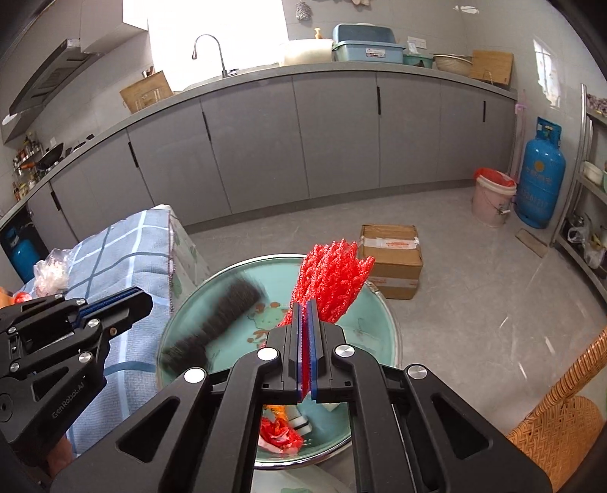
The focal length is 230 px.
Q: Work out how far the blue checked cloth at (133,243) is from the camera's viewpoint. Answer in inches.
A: 13.3
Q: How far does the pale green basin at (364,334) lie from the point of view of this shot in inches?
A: 9.2
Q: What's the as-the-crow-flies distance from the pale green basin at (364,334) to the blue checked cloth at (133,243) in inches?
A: 15.5
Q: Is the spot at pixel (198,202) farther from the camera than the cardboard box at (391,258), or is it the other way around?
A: spot at pixel (198,202)
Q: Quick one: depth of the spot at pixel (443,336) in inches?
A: 24.0
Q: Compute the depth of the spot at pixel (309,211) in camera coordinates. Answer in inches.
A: 49.9
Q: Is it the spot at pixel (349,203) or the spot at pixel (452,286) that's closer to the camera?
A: spot at pixel (452,286)
